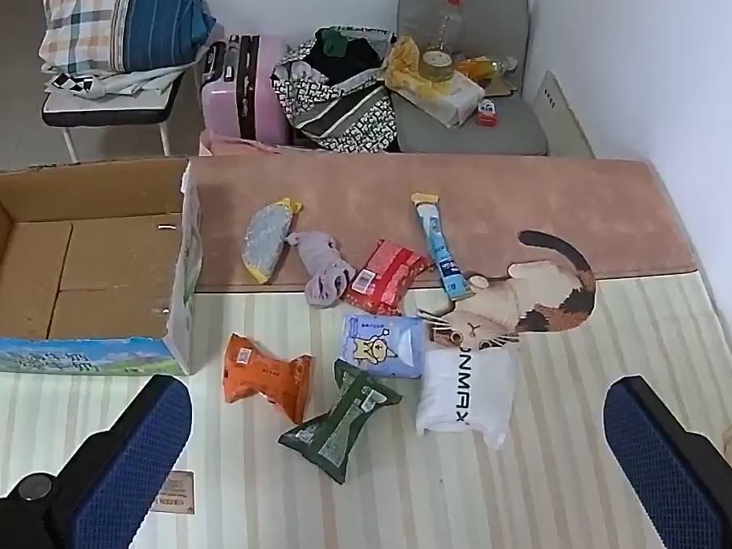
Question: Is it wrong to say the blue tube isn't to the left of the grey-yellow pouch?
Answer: no

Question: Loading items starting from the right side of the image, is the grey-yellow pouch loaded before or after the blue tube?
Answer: after

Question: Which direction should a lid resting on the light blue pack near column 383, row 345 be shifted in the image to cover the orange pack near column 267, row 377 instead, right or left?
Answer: left

